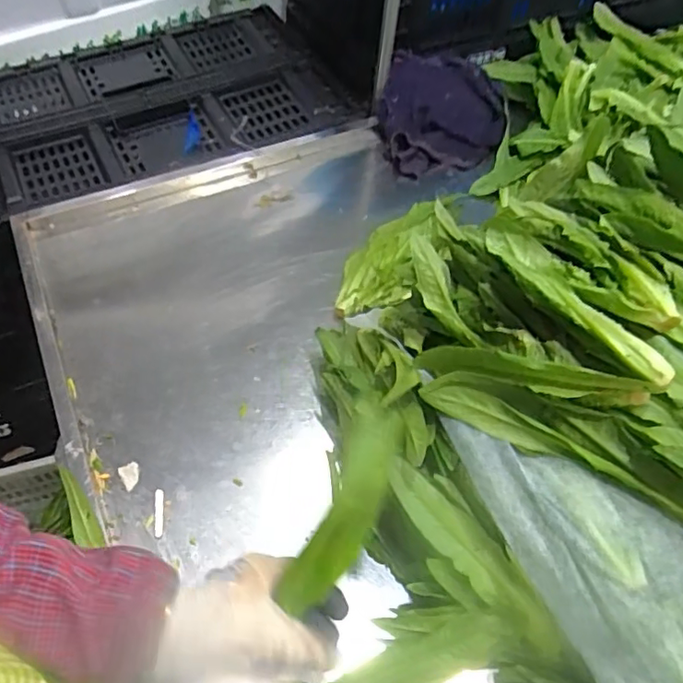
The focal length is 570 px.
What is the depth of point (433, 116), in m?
0.77
